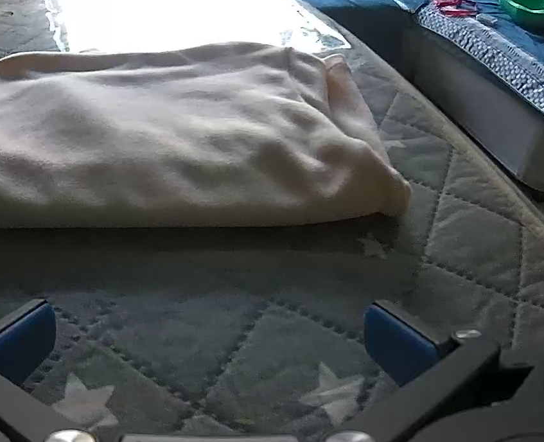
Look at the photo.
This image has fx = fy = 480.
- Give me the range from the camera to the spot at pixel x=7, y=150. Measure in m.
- 0.21 metres
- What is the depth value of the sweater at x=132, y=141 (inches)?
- 9 inches
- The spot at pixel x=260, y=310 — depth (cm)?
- 19 centimetres
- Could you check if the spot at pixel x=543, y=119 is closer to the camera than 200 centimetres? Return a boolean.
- True
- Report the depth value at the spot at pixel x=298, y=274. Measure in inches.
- 8 inches
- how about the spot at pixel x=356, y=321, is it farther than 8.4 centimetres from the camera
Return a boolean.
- True
